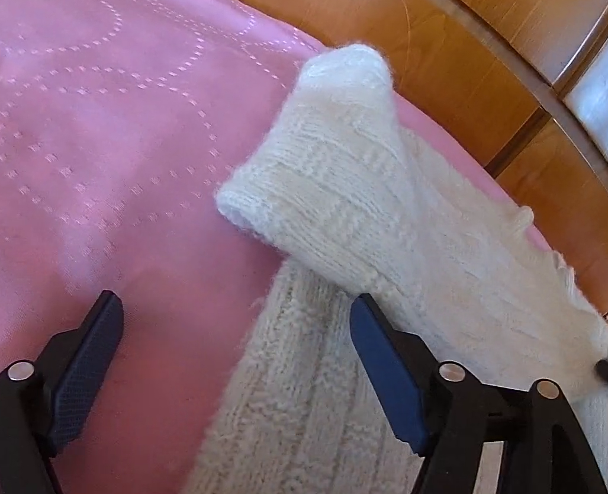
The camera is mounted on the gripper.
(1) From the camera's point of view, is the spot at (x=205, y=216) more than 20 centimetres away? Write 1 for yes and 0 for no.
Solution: 0
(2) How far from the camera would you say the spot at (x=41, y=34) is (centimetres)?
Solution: 14.2
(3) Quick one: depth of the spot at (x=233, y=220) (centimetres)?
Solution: 13.8
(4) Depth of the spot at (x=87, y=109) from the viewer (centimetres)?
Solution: 13.4
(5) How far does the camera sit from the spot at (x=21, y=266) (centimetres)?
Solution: 8.9
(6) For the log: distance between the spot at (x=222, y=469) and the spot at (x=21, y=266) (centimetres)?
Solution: 8.7
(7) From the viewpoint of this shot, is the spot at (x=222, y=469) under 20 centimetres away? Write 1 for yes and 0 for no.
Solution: 1
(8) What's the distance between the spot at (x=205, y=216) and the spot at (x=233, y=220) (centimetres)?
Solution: 1.2
